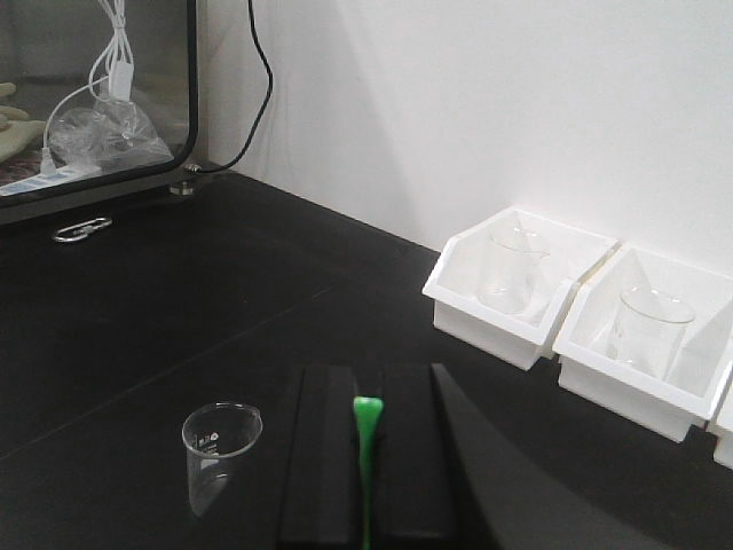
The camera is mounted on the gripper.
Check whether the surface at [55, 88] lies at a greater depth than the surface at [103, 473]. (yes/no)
Yes.
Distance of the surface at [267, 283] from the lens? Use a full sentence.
From the look of it, the surface at [267, 283] is 30.2 in from the camera.
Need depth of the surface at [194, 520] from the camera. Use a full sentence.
Measured from the camera, the surface at [194, 520] is 17.0 in away.
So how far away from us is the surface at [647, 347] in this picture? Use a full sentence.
The camera sees the surface at [647, 347] at a depth of 24.0 in.
